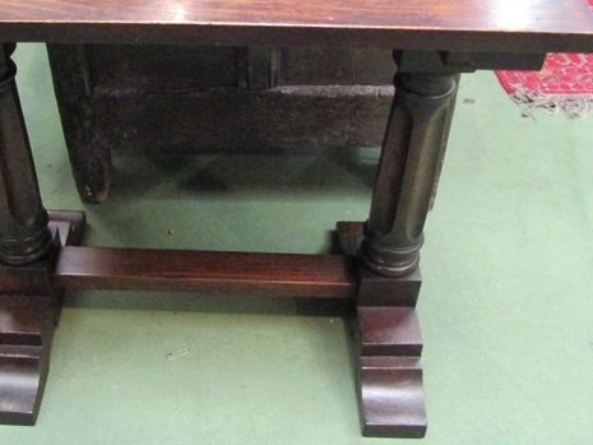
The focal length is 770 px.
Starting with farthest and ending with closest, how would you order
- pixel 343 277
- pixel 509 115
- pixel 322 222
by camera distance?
1. pixel 509 115
2. pixel 322 222
3. pixel 343 277

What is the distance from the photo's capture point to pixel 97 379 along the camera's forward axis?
3.58 feet

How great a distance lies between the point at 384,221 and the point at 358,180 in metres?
0.43

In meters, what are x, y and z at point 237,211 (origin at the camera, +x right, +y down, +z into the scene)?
(-0.11, -0.02, 1.38)

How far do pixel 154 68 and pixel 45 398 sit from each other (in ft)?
1.76

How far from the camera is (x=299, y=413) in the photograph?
1.07 meters

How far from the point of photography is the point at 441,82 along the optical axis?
0.87 m

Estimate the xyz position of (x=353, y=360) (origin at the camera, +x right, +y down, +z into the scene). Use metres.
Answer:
(0.08, 0.19, 1.14)

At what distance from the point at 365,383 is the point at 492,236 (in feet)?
1.38

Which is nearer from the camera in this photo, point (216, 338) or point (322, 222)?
point (216, 338)

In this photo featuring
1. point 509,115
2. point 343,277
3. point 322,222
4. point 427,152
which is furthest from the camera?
point 509,115

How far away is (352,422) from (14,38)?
67cm

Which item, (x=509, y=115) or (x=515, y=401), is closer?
(x=515, y=401)

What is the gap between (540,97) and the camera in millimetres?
1671

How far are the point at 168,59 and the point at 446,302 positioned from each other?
0.59 m

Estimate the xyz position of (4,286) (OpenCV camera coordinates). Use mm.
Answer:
(-414, 91, 1079)

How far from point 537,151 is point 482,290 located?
41 cm

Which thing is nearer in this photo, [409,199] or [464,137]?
[409,199]

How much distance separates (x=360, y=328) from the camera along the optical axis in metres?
1.10

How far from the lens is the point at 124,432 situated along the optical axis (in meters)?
1.03

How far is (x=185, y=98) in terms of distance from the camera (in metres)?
1.27

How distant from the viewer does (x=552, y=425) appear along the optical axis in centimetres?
109

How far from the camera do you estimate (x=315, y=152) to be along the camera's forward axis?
150cm
